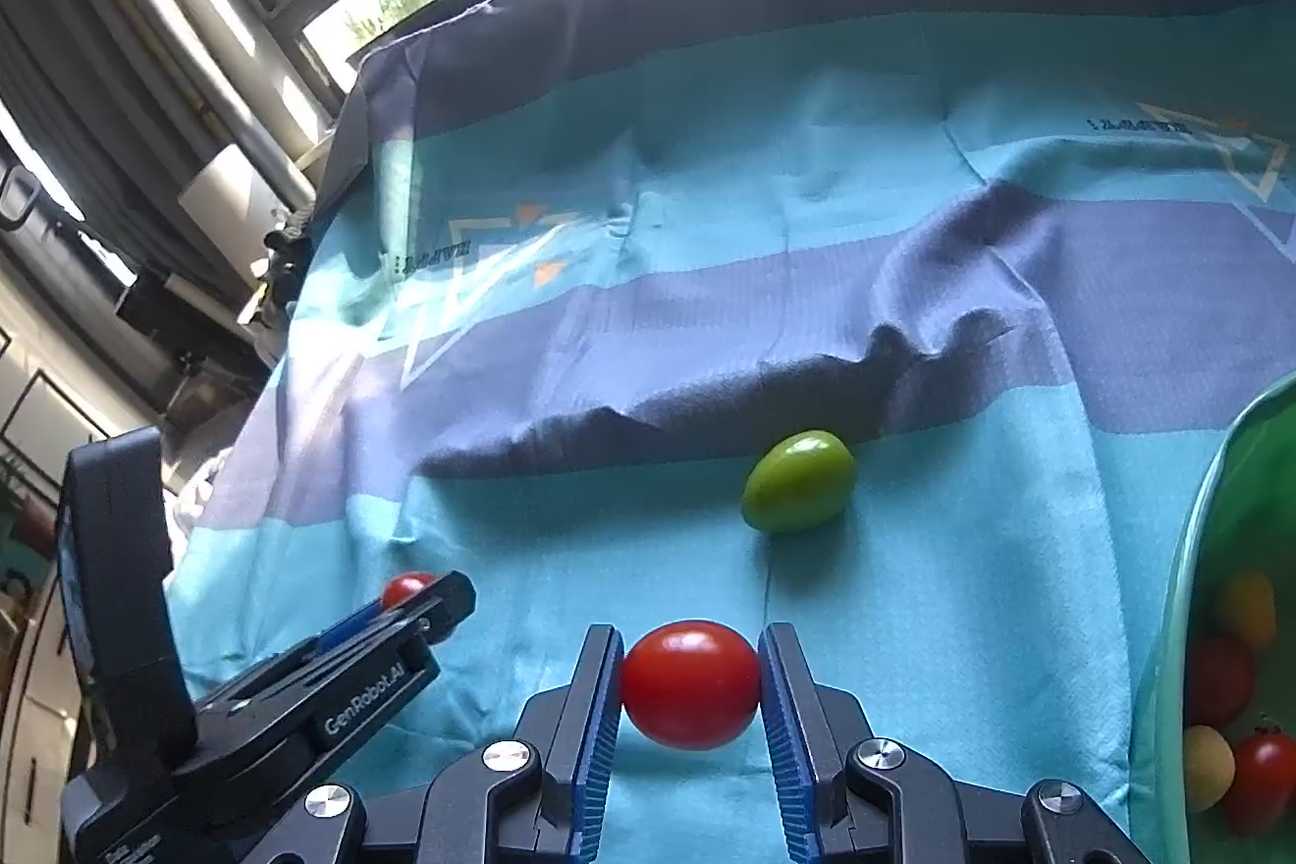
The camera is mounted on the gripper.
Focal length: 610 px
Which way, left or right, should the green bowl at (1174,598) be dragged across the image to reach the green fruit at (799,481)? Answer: left
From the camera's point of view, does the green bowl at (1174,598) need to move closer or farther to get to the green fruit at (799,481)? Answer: farther
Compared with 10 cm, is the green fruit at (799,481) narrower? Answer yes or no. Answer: yes
